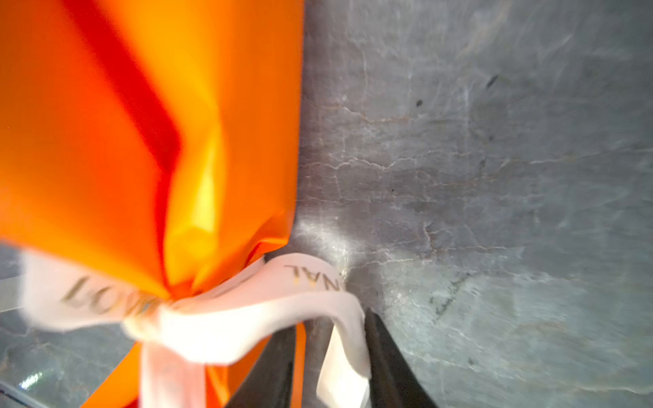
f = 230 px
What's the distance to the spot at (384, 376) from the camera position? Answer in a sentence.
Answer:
The spot at (384, 376) sits about 6.5 cm away.
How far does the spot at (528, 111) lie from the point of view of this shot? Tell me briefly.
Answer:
Depth: 10.8 cm.
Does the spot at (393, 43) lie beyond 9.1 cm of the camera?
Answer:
Yes
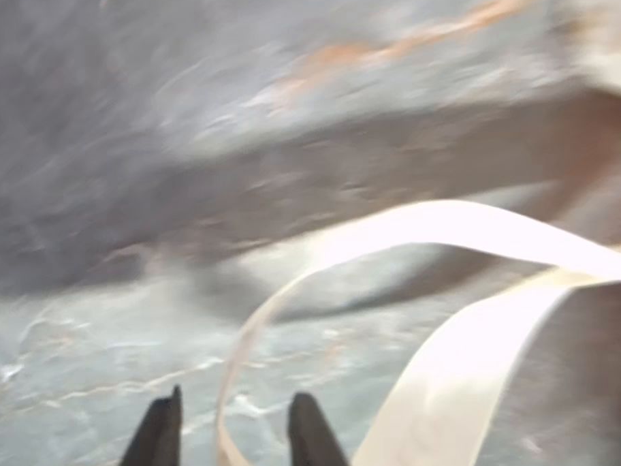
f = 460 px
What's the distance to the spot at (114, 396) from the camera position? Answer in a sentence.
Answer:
The spot at (114, 396) sits about 12.9 cm away.
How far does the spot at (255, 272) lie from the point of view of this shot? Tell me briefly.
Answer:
Depth: 13.2 cm.
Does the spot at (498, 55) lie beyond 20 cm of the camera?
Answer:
No
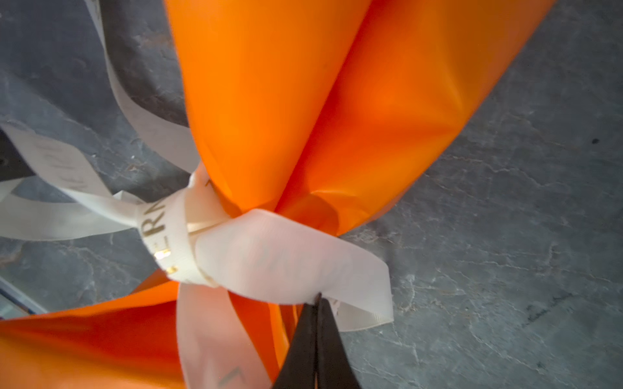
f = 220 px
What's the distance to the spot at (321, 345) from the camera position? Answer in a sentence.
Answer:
The spot at (321, 345) sits about 6.7 cm away.
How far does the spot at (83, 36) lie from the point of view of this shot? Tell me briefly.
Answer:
Depth: 15.3 cm.
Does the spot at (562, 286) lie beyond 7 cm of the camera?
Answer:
Yes
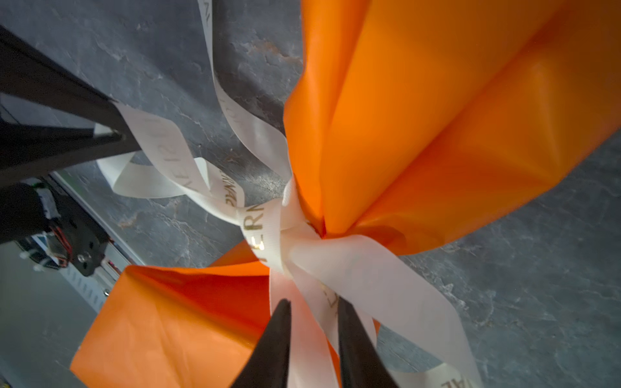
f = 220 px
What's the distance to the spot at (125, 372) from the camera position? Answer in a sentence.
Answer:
The spot at (125, 372) sits about 11.3 cm away.
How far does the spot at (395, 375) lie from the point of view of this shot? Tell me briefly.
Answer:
Depth: 16.8 cm.
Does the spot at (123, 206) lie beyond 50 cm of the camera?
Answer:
No
